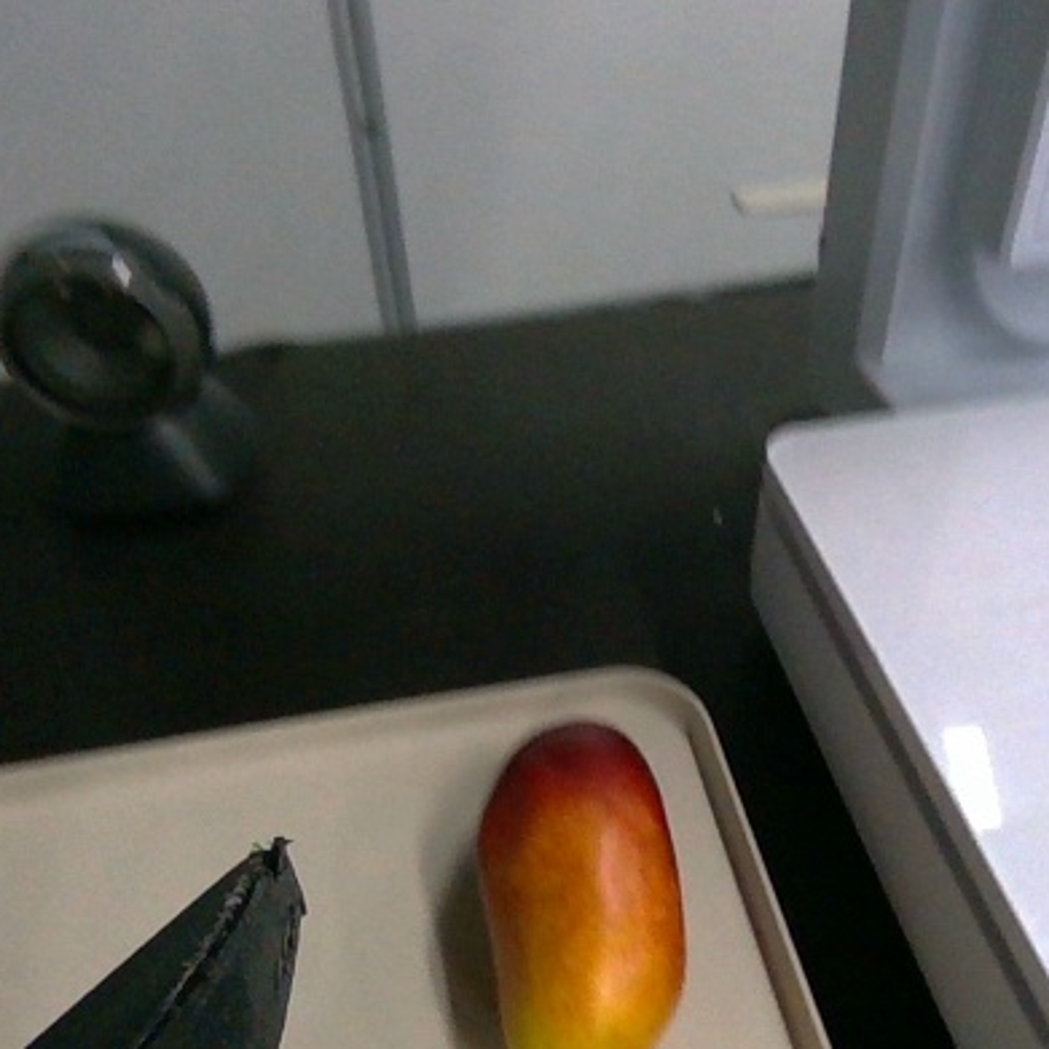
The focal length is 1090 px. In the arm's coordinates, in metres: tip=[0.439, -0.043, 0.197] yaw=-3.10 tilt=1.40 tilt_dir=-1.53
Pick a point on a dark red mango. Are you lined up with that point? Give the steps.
Dark red mango: at (583, 902)
Going straight down, the gripper lands: below the picture
Offset right in the picture ≈ -0.021 m
Offset up in the picture ≈ 0.119 m
Picture right, in the arm's axes = (cos(yaw), sin(yaw)) = (cos(-3.10), sin(-3.10)) = (-0.999, -0.042)
Picture up, in the arm's axes = (-sin(yaw), cos(yaw)) = (0.042, -0.999)
Move = offset right × picture right + offset up × picture up = -0.021 × (-0.999, -0.042) + 0.119 × (0.042, -0.999) = (0.026, -0.118) m
Goal = tip + move = (0.439, -0.043) + (0.026, -0.118) = (0.465, -0.161) m
Distance to move = √(0.026² + (-0.118)²) = 0.121 m
Lined up (within 0.02 m)? 0.121 ≥ 0.02, so no
